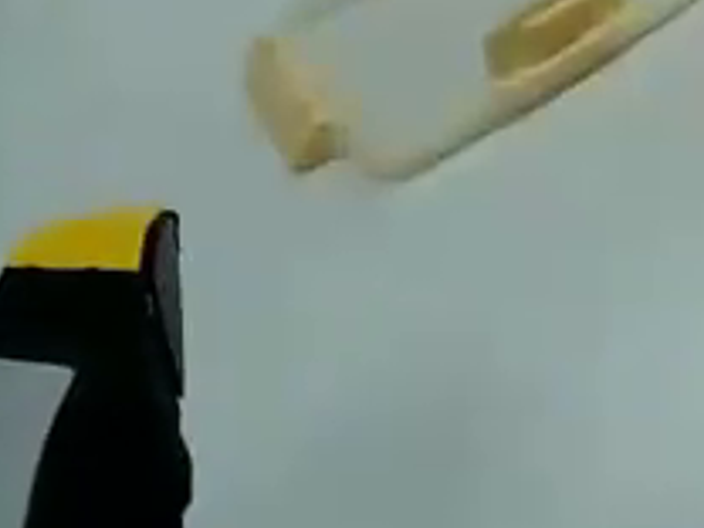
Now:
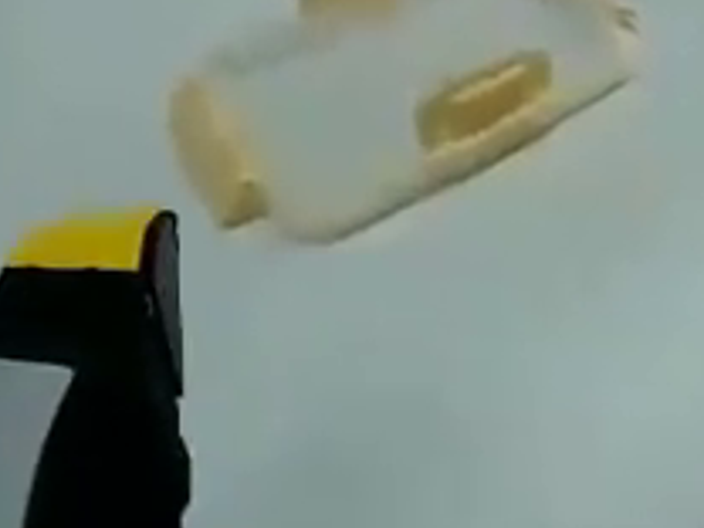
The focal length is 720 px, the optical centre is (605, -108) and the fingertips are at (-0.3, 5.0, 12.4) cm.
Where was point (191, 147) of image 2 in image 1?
[264, 99]
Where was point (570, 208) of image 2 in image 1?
[646, 130]
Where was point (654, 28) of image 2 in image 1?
out of view
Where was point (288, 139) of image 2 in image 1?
[361, 80]
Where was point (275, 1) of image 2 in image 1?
out of view
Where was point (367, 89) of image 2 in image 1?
[437, 24]
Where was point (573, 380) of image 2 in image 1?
[649, 311]
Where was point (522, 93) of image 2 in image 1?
[594, 14]
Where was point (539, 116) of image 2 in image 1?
[613, 37]
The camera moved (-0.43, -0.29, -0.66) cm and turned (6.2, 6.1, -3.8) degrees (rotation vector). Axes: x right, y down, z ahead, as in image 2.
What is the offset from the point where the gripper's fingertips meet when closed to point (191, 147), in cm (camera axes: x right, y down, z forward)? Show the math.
In image 1: (264, 99)
Lens distortion: too large to triangulate
Depth by eye ≈ 23.4 cm
Right of the camera ≈ -16.2 cm
Down from the camera ≈ 10.0 cm
Offset = (right, down, depth) − fingertips = (-16.2, 10.0, 23.4) − (-0.3, 5.0, 12.4) = (-15.9, 5.0, 11.0) cm
Between the fingers? no
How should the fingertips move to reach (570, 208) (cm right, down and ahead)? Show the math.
In image 1: (646, 130)
Lens distortion: too large to triangulate
Depth by eye ≈ 23.7 cm
Right of the camera ≈ -1.2 cm
Down from the camera ≈ 11.2 cm
Offset = (right, down, depth) − fingertips = (-1.2, 11.2, 23.7) − (-0.3, 5.0, 12.4) = (-0.9, 6.2, 11.3) cm
Between the fingers? no
